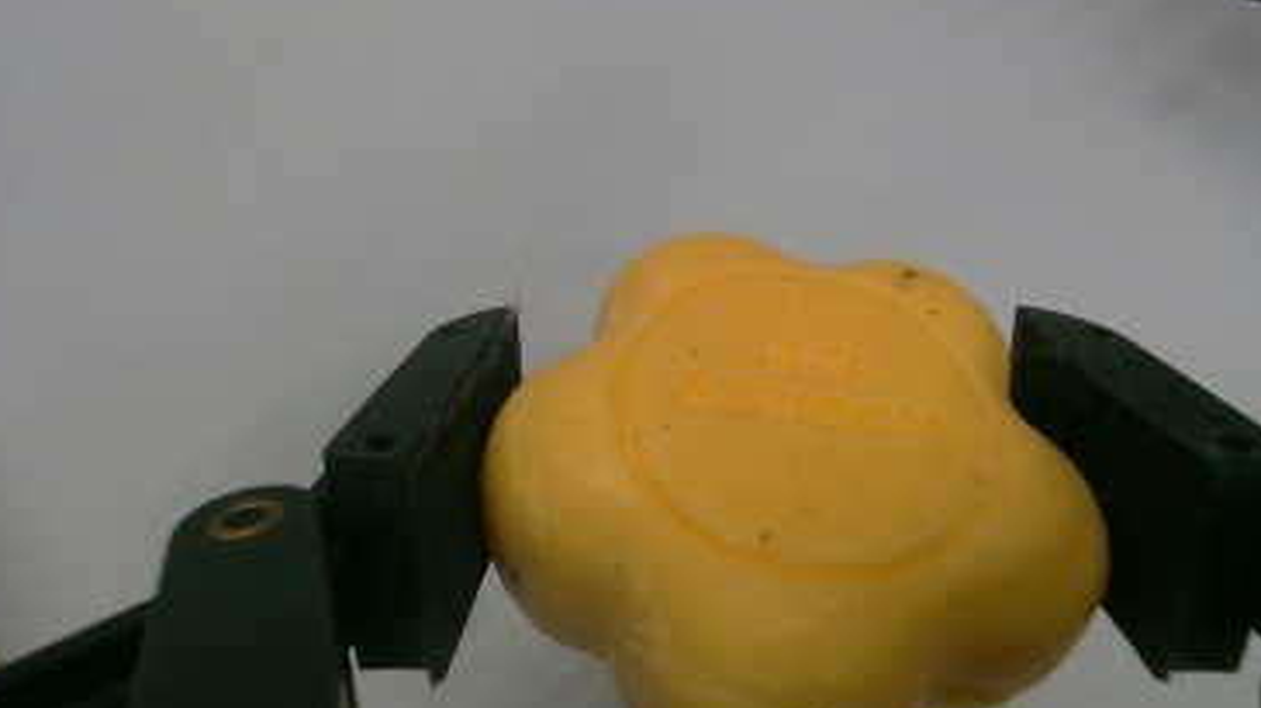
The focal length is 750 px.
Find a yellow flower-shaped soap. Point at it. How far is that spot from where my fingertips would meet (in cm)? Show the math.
Where the fingertips would meet: at (748, 364), depth ≈ 11.4 cm
Yellow flower-shaped soap: at (792, 526), depth ≈ 6.6 cm
Ahead = object depth − fingertip depth = 6.6 − 11.4 = -4.8 cm
Right of the fingertips ≈ 0.0 cm
Down from the fingertips ≈ 1.1 cm
Distance = √(ahead² + right² + down²) = √((-4.8)² + 0.0² + 1.1²) = 4.9 cm
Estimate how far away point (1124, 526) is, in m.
0.076
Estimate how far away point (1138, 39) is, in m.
0.239
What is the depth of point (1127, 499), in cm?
7.5
